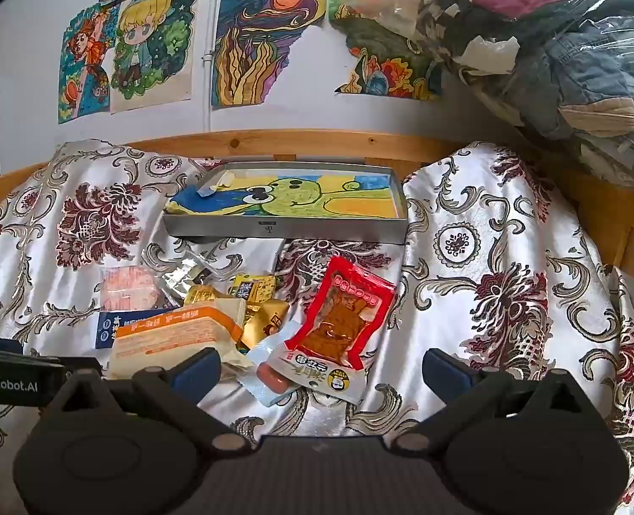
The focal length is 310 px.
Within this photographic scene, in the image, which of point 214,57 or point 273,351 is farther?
point 214,57

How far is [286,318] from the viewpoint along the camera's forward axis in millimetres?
317

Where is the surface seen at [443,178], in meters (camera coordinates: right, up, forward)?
(0.208, 0.132, 0.479)

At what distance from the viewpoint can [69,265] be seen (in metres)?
0.32

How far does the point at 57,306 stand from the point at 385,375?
37.6cm

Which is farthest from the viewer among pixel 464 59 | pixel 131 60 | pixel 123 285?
pixel 131 60

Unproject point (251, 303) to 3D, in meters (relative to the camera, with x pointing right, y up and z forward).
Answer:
(-0.068, -0.047, 0.319)

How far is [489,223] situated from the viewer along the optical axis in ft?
1.13

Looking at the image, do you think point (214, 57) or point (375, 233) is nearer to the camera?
point (375, 233)

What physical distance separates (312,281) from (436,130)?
0.50 metres

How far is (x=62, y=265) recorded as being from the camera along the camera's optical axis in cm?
31.4

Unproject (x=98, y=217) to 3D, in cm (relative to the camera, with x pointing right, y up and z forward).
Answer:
(-32.5, 6.4, 38.4)

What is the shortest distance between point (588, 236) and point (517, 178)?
136 mm

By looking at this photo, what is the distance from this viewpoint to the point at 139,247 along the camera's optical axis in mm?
395

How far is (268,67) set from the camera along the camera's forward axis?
606mm

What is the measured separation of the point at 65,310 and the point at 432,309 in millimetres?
418

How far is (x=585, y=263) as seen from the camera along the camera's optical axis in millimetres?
254

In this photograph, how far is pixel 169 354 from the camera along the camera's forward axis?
0.689 ft

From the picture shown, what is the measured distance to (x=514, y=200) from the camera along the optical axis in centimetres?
32.6

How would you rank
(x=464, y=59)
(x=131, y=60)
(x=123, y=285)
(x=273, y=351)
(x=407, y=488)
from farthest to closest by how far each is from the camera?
(x=131, y=60)
(x=464, y=59)
(x=123, y=285)
(x=273, y=351)
(x=407, y=488)

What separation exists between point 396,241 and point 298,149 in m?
0.32

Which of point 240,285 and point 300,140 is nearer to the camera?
point 240,285

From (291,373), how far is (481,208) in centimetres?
31.2
